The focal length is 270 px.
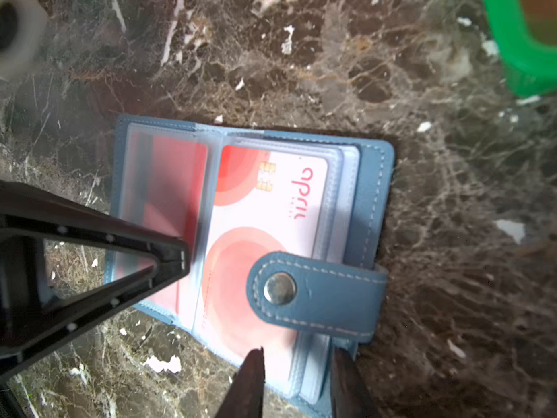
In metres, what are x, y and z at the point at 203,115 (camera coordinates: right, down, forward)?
(-0.041, -0.048, 0.153)

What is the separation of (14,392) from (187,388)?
0.253 m

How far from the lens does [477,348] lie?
0.084m

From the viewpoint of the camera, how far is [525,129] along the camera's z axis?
7.9cm

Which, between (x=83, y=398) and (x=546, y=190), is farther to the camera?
(x=83, y=398)

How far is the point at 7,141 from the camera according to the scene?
0.313 meters

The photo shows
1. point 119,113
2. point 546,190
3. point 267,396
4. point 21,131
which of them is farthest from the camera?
point 21,131

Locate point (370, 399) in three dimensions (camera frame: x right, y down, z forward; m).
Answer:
(0.023, 0.045, 0.068)

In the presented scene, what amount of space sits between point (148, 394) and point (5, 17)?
182mm

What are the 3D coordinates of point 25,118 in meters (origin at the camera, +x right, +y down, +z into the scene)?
(-0.256, -0.085, 0.289)

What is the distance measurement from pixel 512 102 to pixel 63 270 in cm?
30.5

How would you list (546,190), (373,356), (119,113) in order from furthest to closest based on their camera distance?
(119,113)
(373,356)
(546,190)

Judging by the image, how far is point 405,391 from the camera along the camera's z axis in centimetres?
9.5

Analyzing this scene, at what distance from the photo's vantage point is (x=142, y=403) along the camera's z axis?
0.175 meters

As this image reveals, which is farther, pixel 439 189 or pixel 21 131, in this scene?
pixel 21 131

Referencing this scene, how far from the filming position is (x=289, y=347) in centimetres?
11.1

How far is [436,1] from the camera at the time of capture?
0.094 metres

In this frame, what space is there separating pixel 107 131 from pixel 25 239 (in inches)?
4.97

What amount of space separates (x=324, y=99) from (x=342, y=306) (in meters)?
0.079

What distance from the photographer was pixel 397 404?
0.096 metres

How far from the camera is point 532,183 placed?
0.078m

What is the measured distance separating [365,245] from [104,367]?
0.676 feet

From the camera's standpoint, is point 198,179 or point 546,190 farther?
point 198,179
